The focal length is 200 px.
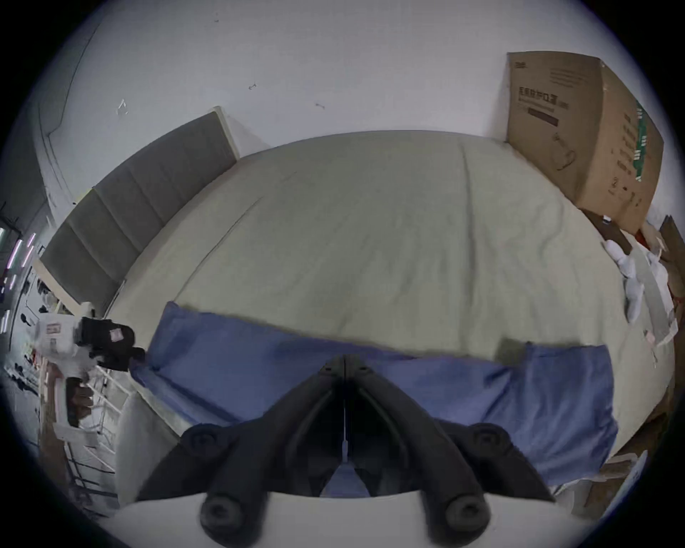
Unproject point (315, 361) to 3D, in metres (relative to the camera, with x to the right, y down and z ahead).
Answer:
(-0.027, 0.090, 0.197)

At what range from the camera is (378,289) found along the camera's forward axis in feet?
0.804

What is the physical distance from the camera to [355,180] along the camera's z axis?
44.9 centimetres

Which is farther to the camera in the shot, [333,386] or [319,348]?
[319,348]

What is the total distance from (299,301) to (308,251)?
0.296ft

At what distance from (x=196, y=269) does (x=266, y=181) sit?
36.6cm

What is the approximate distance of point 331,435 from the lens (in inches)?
2.73

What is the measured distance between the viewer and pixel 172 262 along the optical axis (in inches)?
15.48

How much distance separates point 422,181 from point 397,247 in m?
0.227

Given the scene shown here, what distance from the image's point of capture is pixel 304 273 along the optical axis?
283 millimetres

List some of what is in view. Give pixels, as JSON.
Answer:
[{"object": "brown cardboard box", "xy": [578, 129]}]

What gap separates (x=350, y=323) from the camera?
0.734ft

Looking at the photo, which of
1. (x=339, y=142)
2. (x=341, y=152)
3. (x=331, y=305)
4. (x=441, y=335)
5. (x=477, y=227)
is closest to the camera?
(x=441, y=335)

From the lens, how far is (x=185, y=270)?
35.3cm

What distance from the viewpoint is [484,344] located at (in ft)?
0.573

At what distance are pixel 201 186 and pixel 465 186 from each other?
1085 mm

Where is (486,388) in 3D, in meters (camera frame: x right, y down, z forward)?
(0.132, 0.104, 0.136)

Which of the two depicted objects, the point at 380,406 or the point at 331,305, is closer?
the point at 380,406
